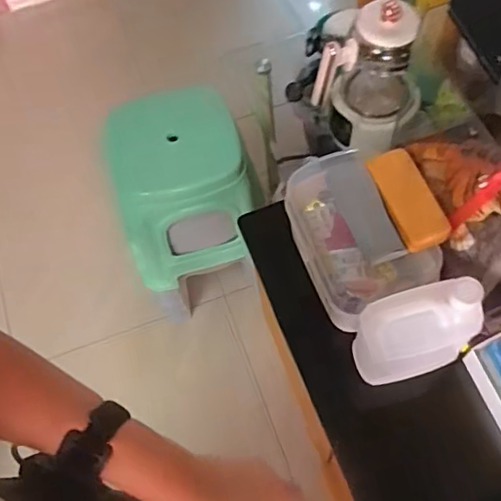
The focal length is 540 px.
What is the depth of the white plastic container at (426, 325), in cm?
75.0
